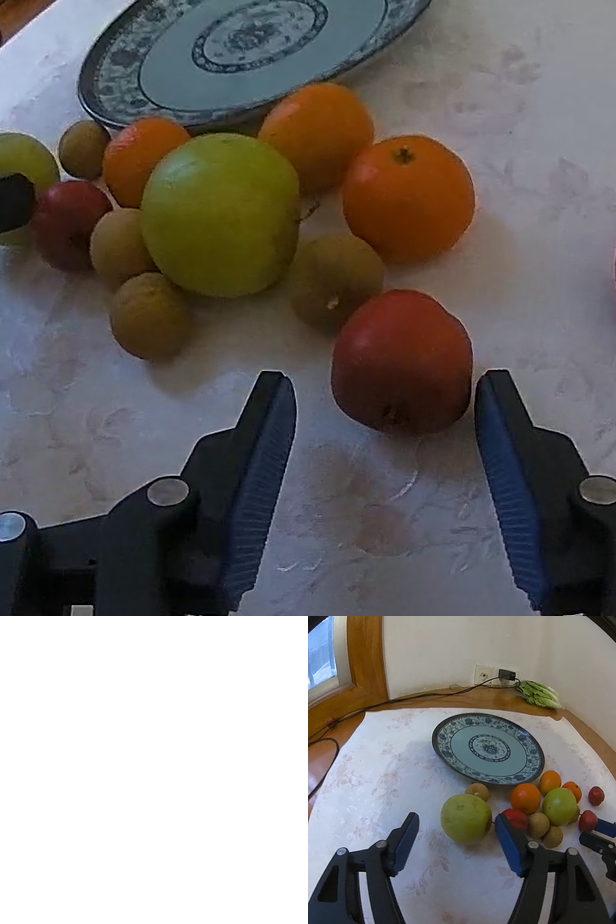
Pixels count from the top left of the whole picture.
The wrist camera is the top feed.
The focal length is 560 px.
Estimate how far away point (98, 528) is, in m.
0.070
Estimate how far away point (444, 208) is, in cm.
14.4
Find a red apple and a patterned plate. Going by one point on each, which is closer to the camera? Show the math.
Red apple: at (401, 360), depth ≈ 11.2 cm
Patterned plate: at (170, 66), depth ≈ 24.3 cm
Compare the depths: 11.2 < 24.3
Closer to the camera: red apple
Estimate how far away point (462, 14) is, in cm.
23.6
